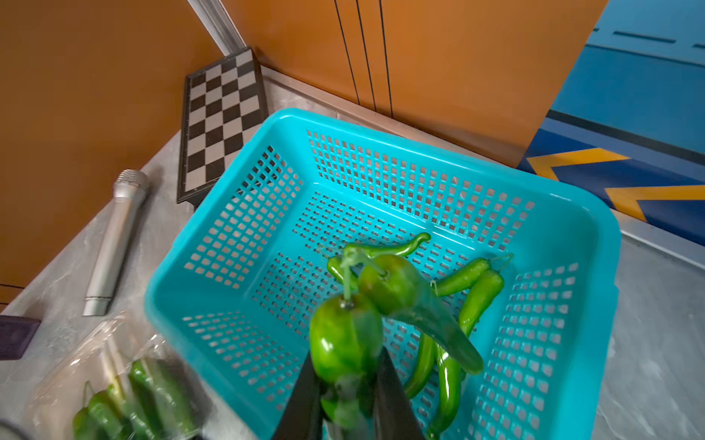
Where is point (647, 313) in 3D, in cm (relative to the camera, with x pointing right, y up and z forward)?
(27.7, -8.2, 24.5)

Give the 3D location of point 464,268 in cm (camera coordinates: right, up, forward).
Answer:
(11.8, -4.7, 27.0)

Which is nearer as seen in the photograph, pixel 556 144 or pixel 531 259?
pixel 531 259

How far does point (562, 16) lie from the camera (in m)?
0.205

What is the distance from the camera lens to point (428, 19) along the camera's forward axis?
0.273 m

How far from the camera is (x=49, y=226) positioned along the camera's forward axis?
46.4cm

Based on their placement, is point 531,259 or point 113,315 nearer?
point 531,259

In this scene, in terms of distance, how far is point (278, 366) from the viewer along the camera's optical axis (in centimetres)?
25.4

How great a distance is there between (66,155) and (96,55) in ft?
0.569

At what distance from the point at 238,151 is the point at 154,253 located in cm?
21.1

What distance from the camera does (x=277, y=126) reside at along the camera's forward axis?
0.316m

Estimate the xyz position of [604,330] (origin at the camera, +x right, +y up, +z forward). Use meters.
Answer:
(0.158, -0.065, 0.163)

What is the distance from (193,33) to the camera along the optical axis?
508 millimetres

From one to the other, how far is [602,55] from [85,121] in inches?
28.39

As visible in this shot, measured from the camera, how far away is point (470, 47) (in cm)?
26.8

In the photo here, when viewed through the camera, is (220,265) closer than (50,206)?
Yes

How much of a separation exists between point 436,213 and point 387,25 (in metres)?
0.223

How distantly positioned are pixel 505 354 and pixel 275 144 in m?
0.324

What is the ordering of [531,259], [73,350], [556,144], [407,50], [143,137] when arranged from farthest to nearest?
[143,137] → [73,350] → [407,50] → [556,144] → [531,259]

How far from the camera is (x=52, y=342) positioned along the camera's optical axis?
0.392 metres

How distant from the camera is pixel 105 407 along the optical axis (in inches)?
10.93

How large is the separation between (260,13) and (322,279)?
1.475 feet

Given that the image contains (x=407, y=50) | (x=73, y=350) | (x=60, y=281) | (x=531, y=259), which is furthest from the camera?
(x=60, y=281)
